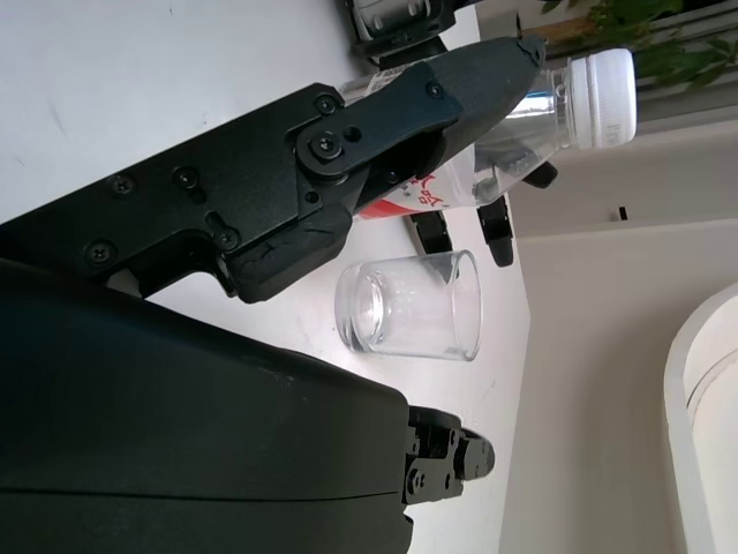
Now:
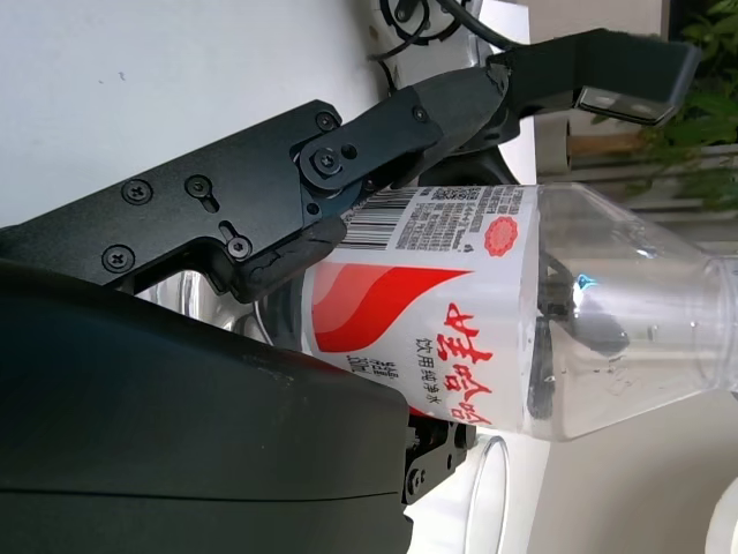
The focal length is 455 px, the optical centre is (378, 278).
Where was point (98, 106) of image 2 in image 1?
[160, 36]
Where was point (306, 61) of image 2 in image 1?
out of view
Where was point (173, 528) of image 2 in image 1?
on the gripper
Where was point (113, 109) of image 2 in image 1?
[168, 36]
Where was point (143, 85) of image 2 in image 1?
[181, 18]
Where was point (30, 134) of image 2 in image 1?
[130, 58]
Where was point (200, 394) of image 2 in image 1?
on the gripper
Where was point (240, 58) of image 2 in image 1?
out of view
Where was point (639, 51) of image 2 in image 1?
out of view
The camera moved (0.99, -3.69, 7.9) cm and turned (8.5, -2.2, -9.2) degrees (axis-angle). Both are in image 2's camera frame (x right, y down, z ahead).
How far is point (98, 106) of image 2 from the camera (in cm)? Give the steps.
Same point in image 1: (160, 36)
Lens distortion: small
Without the rotation = (160, 36) rotated by (-8.5, 2.2, 9.2) degrees = (227, 92)
Parallax in x = 227 - 98 = 129 px
Pixels from centre = 227 - 378 = -151 px
Depth = (focal length × move right - pixels from centre × move ahead) / parallax = (455 × 0.99 - (-151) × 7.9) / 129 = (450.45 - (-1192.9)) / 129 = 1643.35 / 129 = 12.7 cm
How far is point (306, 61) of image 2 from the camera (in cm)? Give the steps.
Same point in image 1: out of view, so can't triangulate
Depth by eye ≈ 19.9 cm
